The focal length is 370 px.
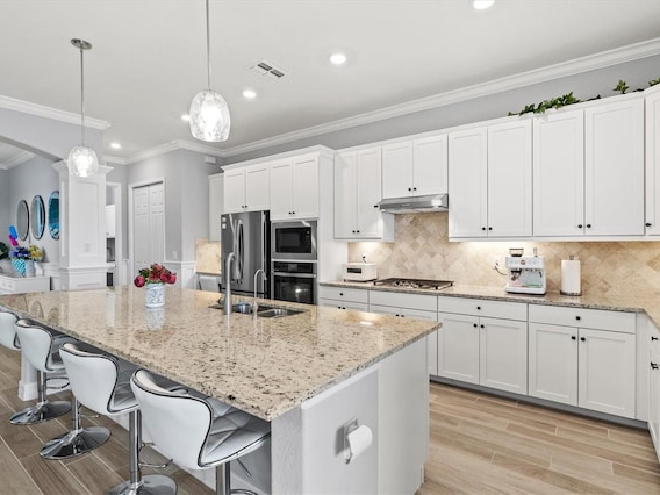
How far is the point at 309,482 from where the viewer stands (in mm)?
1208

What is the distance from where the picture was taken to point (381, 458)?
1.62m

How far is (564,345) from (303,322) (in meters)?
2.06

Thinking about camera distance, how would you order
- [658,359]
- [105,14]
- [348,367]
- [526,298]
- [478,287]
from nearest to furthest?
[348,367] → [658,359] → [105,14] → [526,298] → [478,287]

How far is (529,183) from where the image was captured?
3.11 m

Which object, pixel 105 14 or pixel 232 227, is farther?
pixel 232 227

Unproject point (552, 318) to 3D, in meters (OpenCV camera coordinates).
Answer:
(1.72, 0.55, 2.83)

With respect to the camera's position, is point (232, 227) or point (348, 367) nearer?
point (348, 367)

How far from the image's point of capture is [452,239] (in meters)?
3.53

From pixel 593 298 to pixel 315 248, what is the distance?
8.63 ft

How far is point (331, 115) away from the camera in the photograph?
441 cm

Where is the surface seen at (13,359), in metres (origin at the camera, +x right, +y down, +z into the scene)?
(-3.66, 1.30, 4.38)

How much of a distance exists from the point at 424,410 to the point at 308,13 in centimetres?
257

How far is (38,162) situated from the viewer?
6.54 meters

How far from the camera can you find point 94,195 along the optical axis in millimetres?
4684

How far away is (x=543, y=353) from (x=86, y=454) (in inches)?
129

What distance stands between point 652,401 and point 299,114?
408 centimetres

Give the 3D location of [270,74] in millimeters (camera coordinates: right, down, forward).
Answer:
(-539, -1559, 3369)

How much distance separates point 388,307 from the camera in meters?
3.65

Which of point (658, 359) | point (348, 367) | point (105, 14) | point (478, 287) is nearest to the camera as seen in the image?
point (348, 367)

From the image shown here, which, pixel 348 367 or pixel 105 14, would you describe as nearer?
pixel 348 367

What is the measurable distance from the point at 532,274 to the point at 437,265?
3.29 feet

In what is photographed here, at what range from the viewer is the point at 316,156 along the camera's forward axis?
419cm
